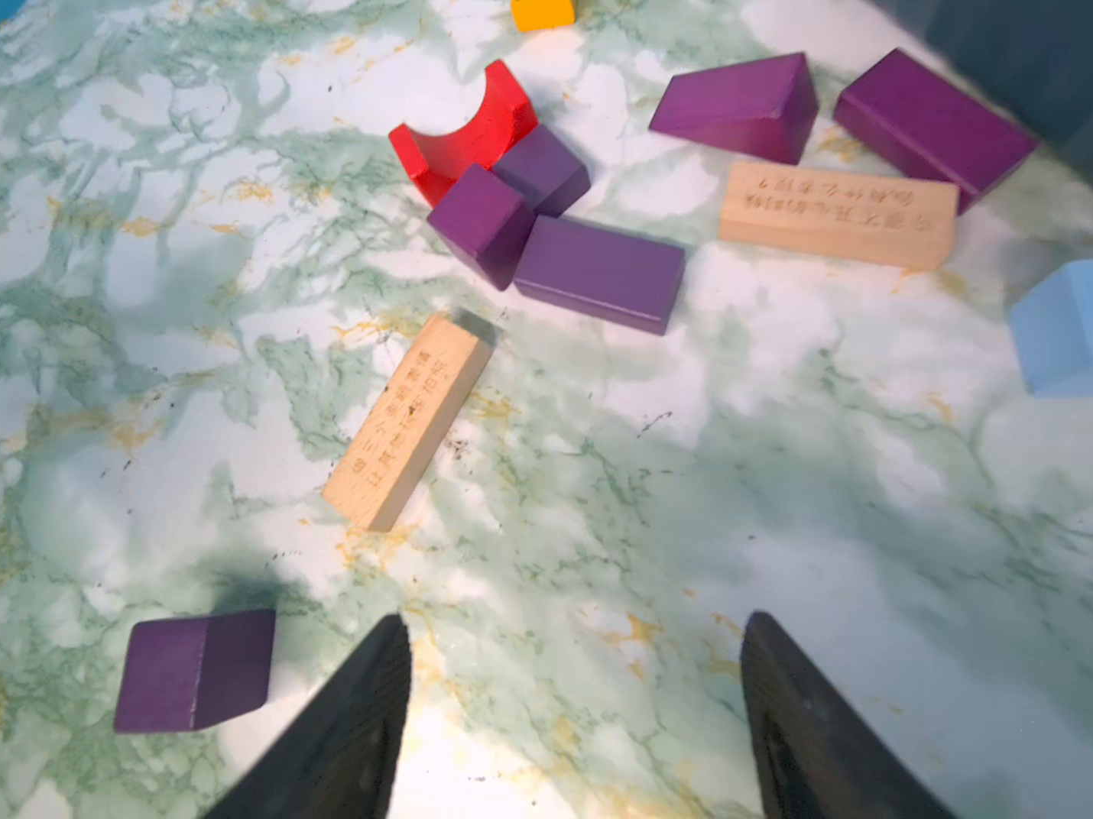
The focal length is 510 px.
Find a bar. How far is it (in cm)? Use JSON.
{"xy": [926, 124], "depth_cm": 18.7}
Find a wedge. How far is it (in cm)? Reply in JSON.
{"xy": [744, 103], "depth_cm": 20.0}
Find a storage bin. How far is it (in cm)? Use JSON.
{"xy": [1068, 22], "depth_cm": 14.9}
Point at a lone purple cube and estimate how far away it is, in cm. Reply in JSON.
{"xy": [196, 668], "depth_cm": 16.4}
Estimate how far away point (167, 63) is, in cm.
32.3
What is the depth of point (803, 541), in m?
0.165
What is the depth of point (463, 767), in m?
0.164
